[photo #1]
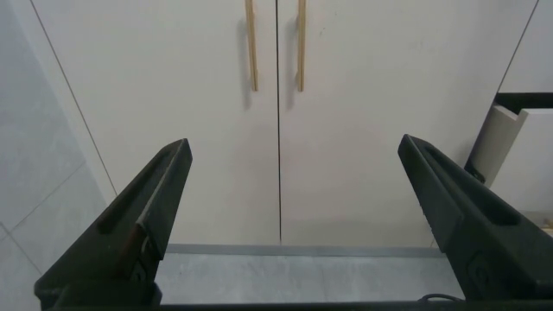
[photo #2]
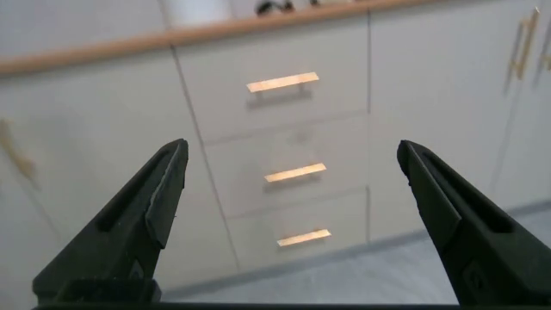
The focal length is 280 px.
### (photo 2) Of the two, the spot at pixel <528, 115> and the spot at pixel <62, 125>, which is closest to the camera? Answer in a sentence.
Between the spot at pixel <528, 115> and the spot at pixel <62, 125>, the one more in the foreground is the spot at pixel <62, 125>.

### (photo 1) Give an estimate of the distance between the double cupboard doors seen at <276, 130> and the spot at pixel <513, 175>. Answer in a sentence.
In the real scene, the double cupboard doors seen at <276, 130> and the spot at pixel <513, 175> are separated by 476 millimeters, point to point.

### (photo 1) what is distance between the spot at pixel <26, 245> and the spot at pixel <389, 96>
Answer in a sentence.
distance from the spot at pixel <26, 245> to the spot at pixel <389, 96> is roughly 718 millimeters

